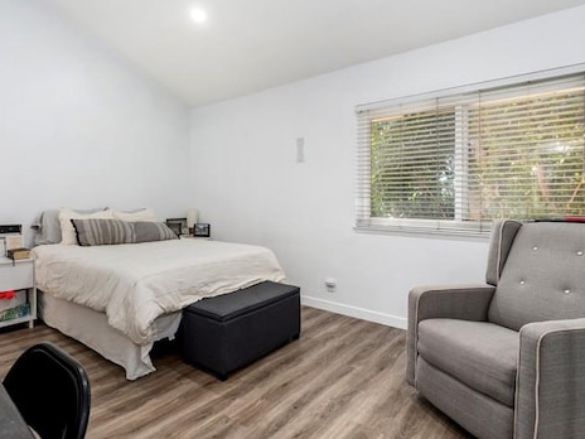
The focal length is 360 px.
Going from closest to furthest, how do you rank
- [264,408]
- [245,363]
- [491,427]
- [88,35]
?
[491,427] < [264,408] < [245,363] < [88,35]

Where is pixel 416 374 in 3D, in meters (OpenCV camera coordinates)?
(0.67, 0.84, 2.07)

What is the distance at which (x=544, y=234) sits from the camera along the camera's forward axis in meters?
2.19

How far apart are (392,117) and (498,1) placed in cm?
103

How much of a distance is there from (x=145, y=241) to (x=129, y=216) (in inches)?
16.7

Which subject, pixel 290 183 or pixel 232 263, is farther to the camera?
pixel 290 183

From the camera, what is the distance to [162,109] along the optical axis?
4.37 metres

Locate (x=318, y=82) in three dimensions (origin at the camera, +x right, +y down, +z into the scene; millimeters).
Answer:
(240, -1339, 3572)

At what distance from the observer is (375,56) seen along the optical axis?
3.19 metres

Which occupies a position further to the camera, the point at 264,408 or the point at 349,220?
the point at 349,220

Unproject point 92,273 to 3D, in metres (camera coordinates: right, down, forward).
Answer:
(-1.38, 0.37, 2.40)

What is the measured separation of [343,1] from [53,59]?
110 inches

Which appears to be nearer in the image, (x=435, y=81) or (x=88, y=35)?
(x=435, y=81)

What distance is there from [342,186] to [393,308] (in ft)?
3.83

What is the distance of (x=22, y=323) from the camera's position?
9.71 feet

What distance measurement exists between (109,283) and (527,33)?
3.27 meters

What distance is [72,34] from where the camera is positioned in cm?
347

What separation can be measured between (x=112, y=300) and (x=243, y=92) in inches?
109

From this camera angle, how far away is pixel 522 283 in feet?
6.99

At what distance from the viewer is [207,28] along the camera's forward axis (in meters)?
3.17

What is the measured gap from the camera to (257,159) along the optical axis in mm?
4040

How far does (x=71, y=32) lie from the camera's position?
3.46 m

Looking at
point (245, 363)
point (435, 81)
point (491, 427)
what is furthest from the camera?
point (435, 81)
